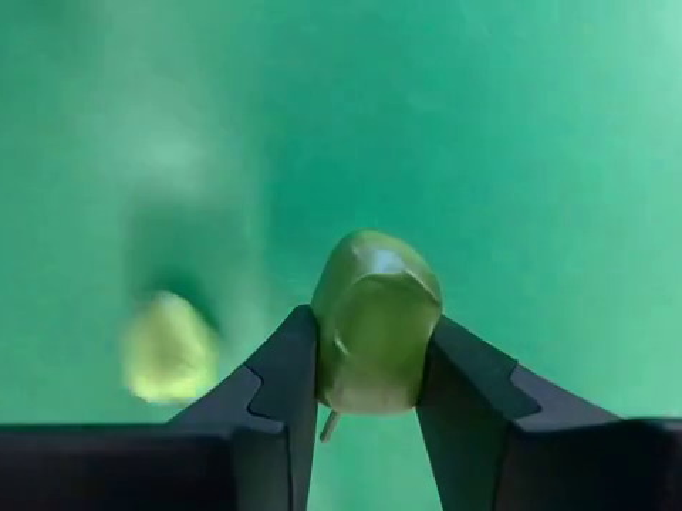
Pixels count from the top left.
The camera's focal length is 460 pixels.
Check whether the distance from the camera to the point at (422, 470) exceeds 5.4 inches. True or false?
True
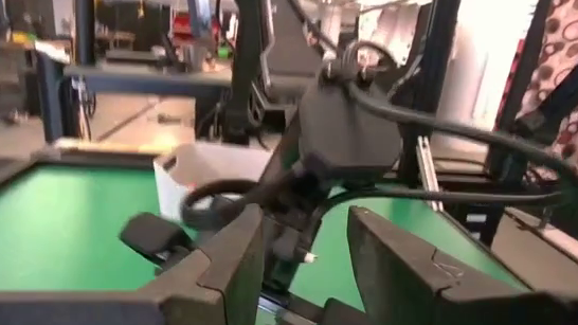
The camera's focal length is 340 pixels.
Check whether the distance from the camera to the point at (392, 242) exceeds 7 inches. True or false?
False
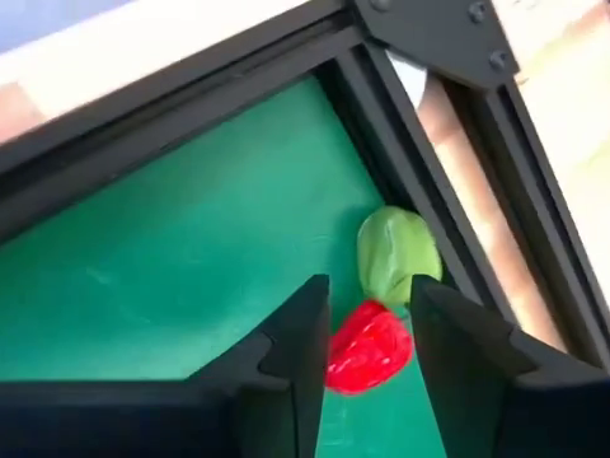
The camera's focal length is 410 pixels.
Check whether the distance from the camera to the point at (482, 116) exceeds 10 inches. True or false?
False
